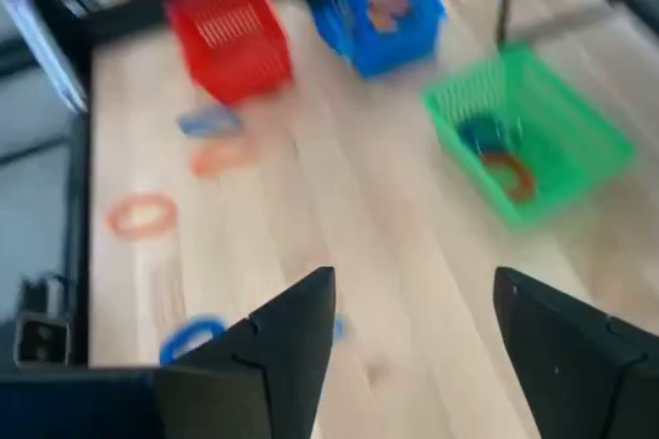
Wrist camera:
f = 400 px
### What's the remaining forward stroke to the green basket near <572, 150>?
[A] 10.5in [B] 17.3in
A

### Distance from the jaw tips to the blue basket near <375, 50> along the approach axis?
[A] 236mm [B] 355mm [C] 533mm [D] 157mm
B

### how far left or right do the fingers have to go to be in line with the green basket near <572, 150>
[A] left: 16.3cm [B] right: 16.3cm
B

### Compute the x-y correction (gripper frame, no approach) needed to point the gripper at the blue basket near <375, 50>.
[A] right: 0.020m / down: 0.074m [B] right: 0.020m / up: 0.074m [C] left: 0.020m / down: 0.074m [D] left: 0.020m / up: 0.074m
D

